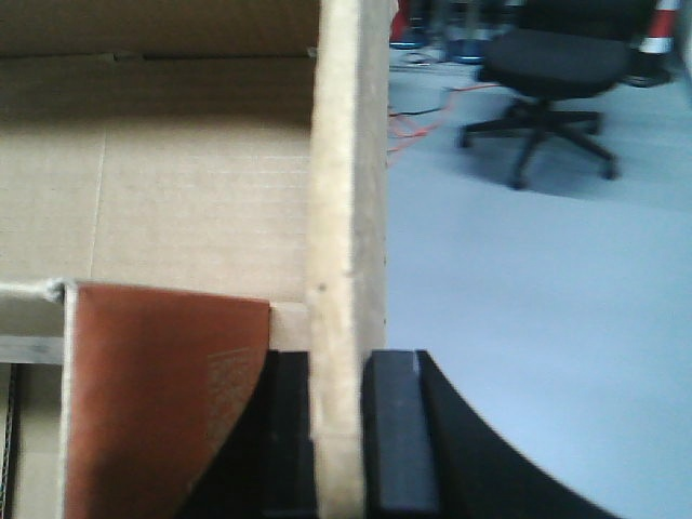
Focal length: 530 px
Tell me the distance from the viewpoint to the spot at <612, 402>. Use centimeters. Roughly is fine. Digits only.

141

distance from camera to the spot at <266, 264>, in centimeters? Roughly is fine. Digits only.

28

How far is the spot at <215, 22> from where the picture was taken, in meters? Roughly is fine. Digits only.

0.27

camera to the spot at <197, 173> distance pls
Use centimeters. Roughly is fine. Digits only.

28

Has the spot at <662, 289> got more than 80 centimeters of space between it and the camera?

Yes

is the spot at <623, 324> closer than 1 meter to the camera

No

